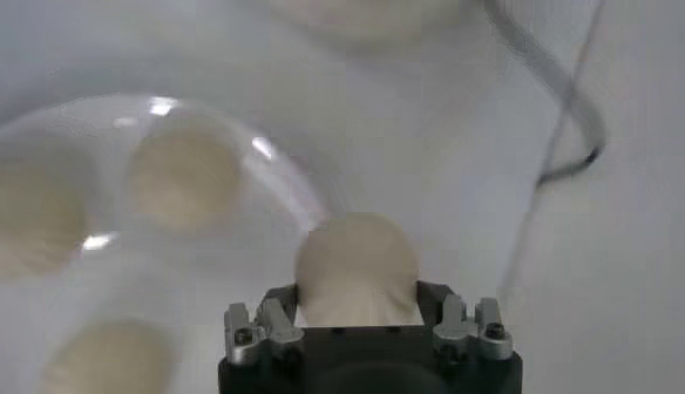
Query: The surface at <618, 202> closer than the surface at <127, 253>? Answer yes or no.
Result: No.
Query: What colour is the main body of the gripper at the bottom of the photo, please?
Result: Black
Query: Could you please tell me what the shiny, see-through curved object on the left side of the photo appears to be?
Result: It appears to be a clear plate or shallow dish.
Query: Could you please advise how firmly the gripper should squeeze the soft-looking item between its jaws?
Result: Gently, to avoid squashing it
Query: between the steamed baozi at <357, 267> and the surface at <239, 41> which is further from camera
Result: The surface at <239, 41>.
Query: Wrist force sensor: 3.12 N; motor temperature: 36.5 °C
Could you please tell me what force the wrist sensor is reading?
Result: The wrist force sensor is reading 3.12 N.
